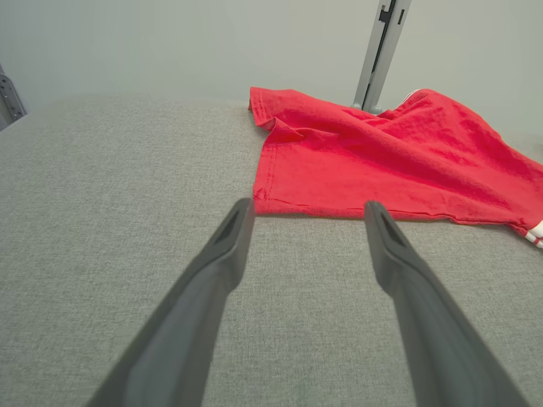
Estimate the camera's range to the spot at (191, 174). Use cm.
29 cm
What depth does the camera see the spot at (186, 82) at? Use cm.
78 cm
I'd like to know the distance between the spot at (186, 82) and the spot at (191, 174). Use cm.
60 cm
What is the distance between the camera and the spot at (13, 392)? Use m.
0.16 m
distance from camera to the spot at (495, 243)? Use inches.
10 in
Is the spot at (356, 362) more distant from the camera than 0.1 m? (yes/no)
Yes
